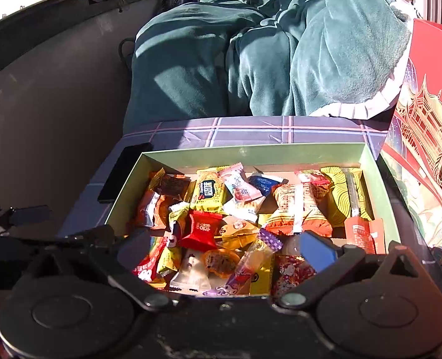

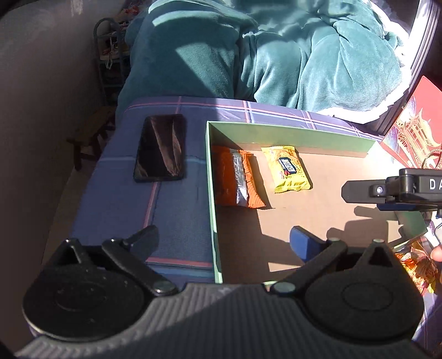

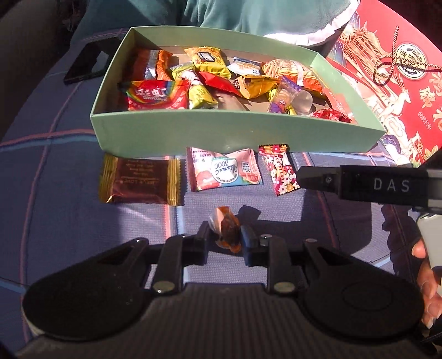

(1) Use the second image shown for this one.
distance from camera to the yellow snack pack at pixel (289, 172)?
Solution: approximately 305 millimeters
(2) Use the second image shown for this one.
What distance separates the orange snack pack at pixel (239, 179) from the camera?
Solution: approximately 279 millimeters
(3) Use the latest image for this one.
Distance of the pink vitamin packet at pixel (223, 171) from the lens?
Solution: approximately 189 millimeters
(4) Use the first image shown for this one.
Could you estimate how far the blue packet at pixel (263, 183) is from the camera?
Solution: approximately 344 millimeters
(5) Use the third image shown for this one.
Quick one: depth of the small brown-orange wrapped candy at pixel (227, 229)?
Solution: approximately 138 millimeters
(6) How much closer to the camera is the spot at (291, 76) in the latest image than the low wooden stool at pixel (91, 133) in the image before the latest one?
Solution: 453 millimeters
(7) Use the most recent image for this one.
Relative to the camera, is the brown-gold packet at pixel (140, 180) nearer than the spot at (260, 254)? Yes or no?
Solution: no
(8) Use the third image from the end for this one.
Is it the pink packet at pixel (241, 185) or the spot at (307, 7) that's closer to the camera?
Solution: the pink packet at pixel (241, 185)
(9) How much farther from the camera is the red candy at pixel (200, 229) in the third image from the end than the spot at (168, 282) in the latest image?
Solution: 238 millimeters
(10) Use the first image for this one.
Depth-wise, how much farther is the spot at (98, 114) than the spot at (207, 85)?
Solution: approximately 535 millimeters
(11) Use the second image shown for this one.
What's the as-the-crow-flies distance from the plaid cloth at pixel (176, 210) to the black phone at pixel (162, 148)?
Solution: approximately 118 millimeters
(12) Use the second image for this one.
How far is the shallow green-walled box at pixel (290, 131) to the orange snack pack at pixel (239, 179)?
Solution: approximately 134 millimeters
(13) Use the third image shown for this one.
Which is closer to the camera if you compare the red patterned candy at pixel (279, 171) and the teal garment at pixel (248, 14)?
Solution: the red patterned candy
